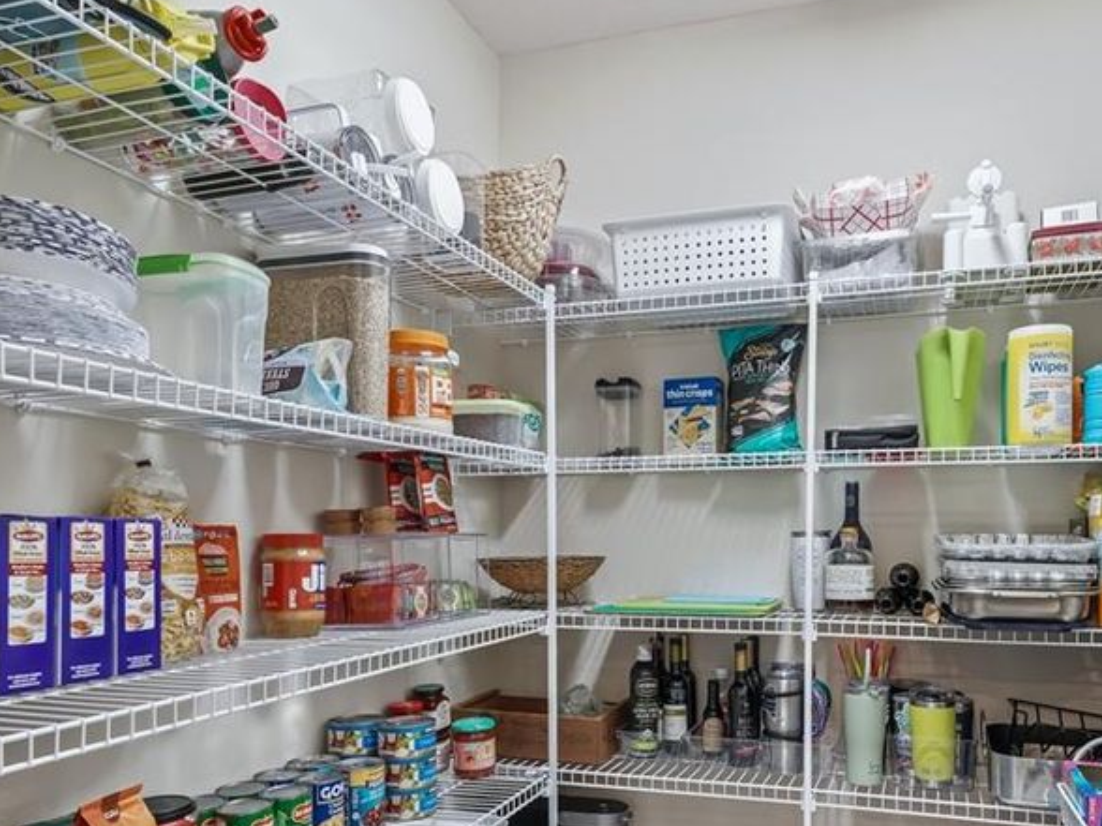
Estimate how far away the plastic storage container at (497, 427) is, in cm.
192.9
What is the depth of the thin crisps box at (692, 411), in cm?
213.1
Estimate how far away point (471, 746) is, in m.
1.84
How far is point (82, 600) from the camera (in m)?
0.97
